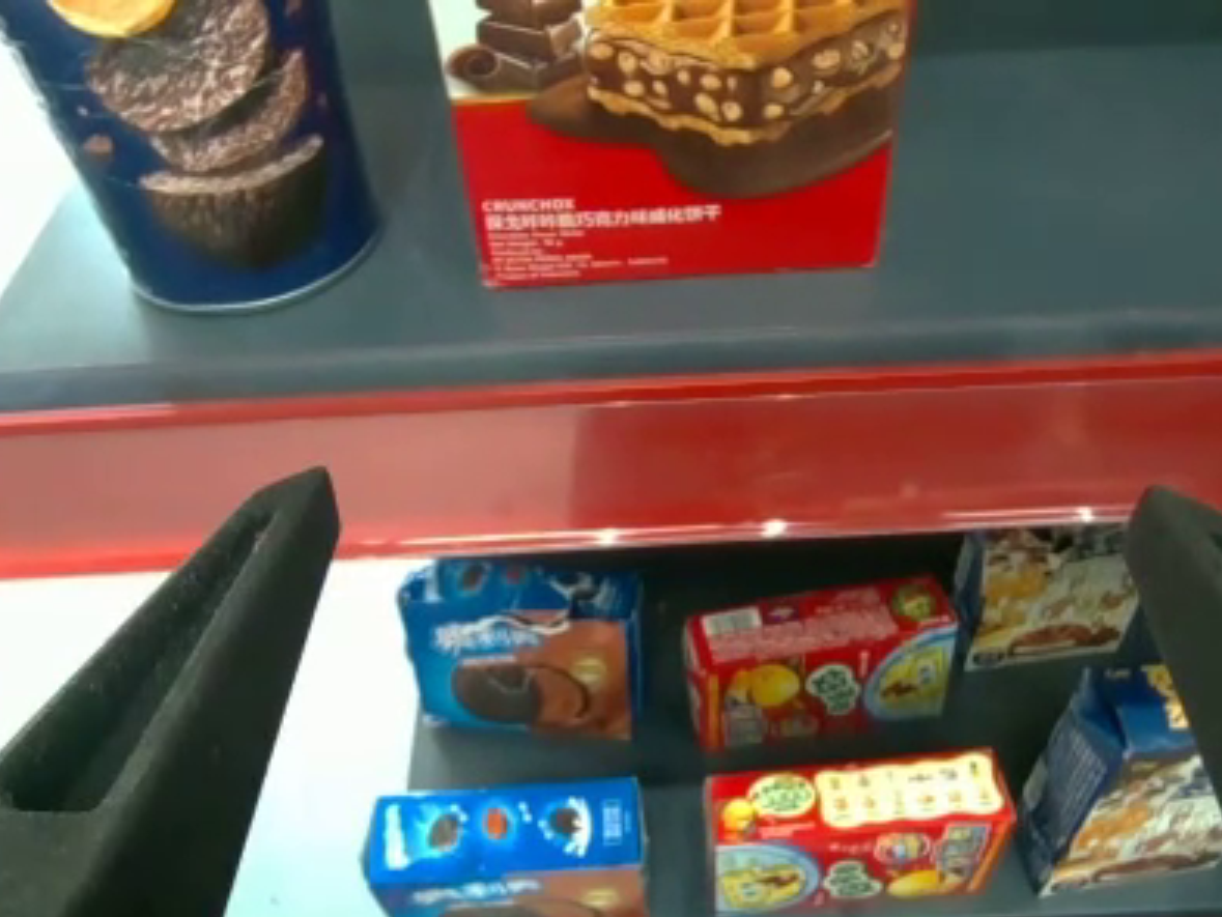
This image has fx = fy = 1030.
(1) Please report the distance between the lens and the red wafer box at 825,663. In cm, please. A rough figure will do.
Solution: 58 centimetres
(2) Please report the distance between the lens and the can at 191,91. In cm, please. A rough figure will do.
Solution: 21 centimetres
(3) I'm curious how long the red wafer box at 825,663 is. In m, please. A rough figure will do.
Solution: 0.15 metres
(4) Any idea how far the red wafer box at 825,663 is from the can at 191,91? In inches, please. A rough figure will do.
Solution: 17 inches
